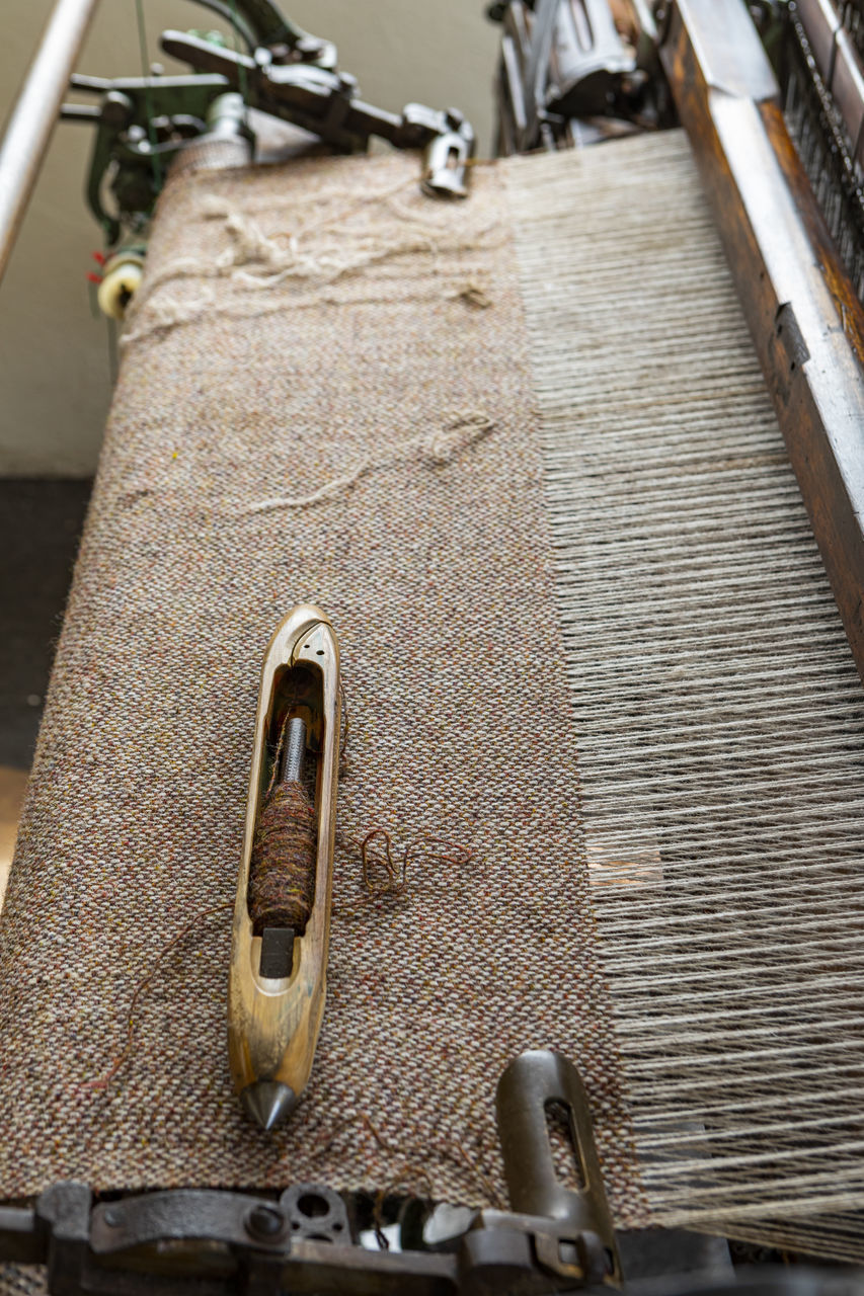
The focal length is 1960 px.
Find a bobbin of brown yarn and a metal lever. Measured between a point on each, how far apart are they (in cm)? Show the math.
Bobbin of brown yarn: at (283, 861), depth: about 110.1 cm
Metal lever: at (541, 1177), depth: about 100.3 cm
Difference in the image plane: about 20.6 cm
Depth difference = 110.1 - 100.3 = 9.8 cm
Distance = sqrt(difference in the image plane^2 + depth difference^2) = sqrt(20.6^2 + 9.8^2) = 22.8 cm
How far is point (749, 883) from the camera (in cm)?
116.1
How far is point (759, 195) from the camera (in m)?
1.513
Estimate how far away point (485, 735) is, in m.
1.247
